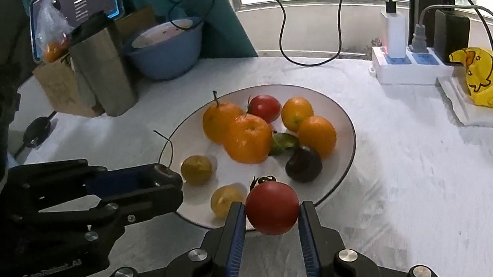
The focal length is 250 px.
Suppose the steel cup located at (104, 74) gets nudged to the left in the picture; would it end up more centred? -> no
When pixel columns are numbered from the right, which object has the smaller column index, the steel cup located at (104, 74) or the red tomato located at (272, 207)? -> the red tomato
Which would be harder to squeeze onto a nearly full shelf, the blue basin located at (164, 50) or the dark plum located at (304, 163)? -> the blue basin
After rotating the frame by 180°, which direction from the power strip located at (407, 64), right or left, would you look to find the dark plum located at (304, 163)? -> right
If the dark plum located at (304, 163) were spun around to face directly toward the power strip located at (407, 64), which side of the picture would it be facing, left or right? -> right
